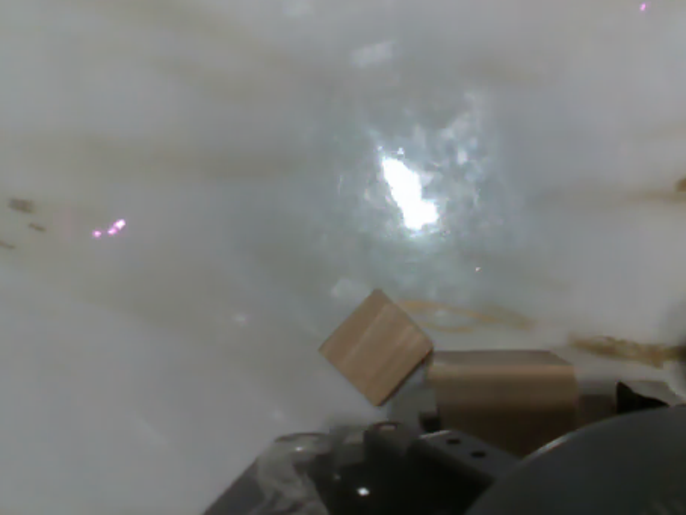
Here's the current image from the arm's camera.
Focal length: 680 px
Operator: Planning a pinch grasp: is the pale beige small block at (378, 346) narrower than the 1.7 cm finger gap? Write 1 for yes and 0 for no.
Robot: 0
